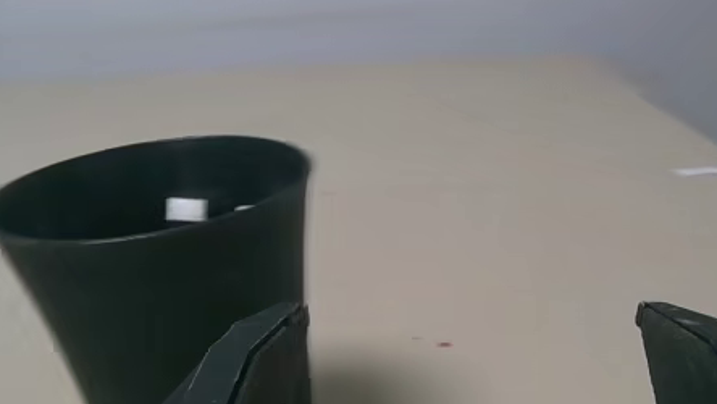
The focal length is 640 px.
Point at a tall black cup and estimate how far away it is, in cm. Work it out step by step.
Position in the image: (136, 290)
Edges: (50, 329), (304, 188)
Apparent span = √((304 - 50)² + (329 - 188)²) = 291 px
True span ≈ 7.3 cm
Depth = focal length × true span / apparent span = 640 × 7.3 / 291 = 16.1 cm
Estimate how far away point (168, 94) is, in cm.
88.3
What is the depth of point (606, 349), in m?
0.289
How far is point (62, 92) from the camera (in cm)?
93.4
